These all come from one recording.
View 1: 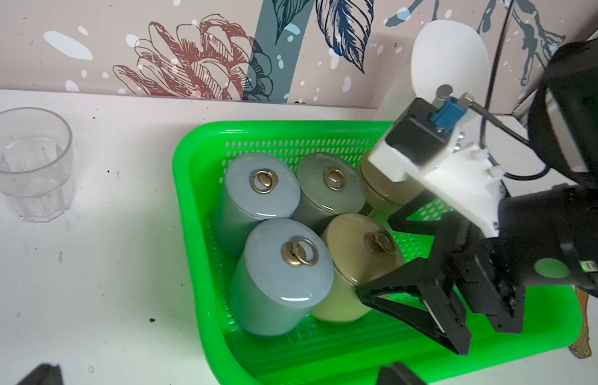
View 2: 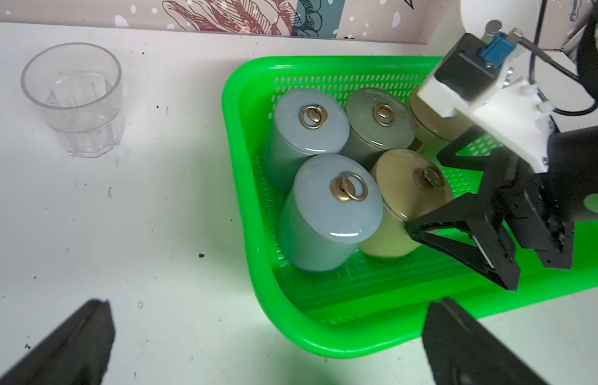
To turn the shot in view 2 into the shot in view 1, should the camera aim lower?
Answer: no
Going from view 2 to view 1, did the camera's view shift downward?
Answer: no
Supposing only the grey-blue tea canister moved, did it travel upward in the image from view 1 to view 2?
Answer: yes
